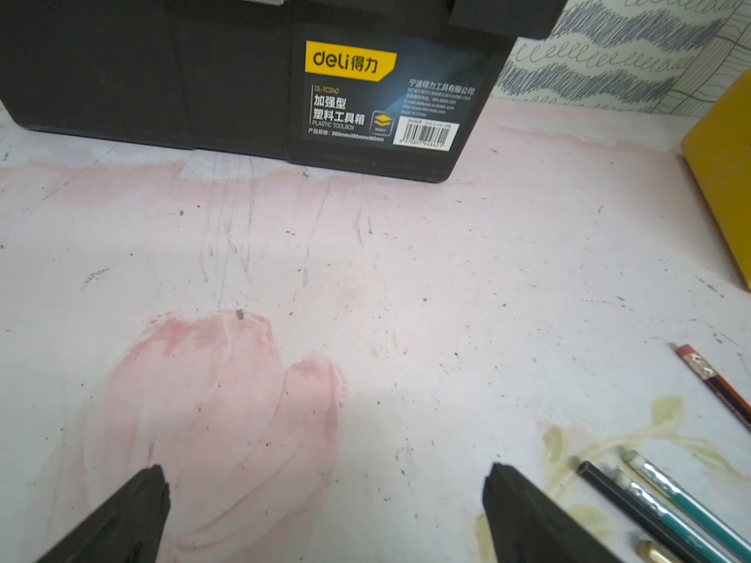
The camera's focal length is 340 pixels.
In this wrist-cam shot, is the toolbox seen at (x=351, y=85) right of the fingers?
Yes
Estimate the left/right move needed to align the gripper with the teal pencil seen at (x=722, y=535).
Around 6.6in right.
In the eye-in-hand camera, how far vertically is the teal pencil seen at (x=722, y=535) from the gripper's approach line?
Nudge it 2.4in down.
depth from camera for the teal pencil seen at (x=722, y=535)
5.7in from the camera.
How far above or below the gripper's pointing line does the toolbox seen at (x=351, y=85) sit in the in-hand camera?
Move 4.0in up.
